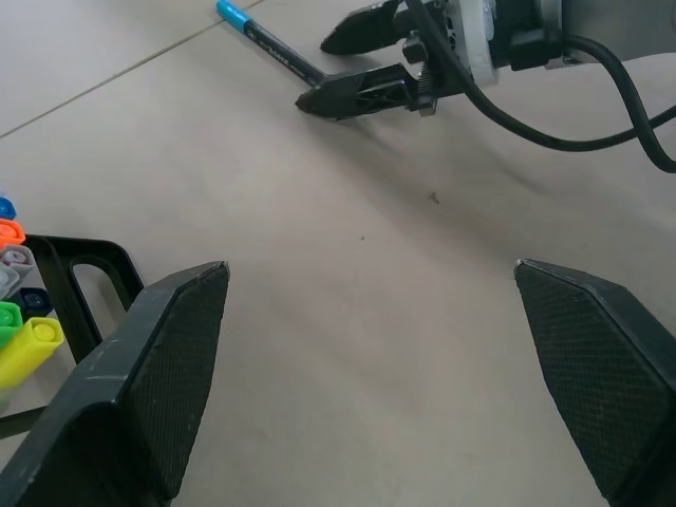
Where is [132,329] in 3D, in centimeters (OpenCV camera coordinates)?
(-3.2, 1.2, 6.5)

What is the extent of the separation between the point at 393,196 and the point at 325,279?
0.064m

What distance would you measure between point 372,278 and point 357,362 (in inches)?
1.71

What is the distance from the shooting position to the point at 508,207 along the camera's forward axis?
23.8 cm

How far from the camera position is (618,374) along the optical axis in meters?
0.065

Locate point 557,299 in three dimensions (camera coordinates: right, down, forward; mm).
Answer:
(43, 9, 82)

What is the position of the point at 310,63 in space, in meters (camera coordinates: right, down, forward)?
(-0.018, -0.123, 0.268)

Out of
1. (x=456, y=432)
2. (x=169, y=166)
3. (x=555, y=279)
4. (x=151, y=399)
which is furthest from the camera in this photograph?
(x=169, y=166)

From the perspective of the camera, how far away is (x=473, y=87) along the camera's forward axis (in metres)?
0.203

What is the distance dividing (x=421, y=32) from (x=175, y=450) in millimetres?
202

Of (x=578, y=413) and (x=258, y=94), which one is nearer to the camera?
(x=578, y=413)

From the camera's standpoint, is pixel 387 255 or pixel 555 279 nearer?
pixel 555 279

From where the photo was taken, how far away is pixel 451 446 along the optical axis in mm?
179

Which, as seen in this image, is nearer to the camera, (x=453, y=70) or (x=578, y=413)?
(x=578, y=413)

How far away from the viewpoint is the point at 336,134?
250 mm

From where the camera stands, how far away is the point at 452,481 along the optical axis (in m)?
0.174

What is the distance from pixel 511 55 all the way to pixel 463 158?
0.062 m

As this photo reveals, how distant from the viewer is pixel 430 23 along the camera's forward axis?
7.53 inches

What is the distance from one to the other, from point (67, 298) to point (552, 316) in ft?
0.530

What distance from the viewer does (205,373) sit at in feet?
0.268

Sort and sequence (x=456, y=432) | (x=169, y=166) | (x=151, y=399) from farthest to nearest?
(x=169, y=166) > (x=456, y=432) > (x=151, y=399)

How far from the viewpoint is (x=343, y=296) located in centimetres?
20.5

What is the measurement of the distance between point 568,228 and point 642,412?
0.198 meters
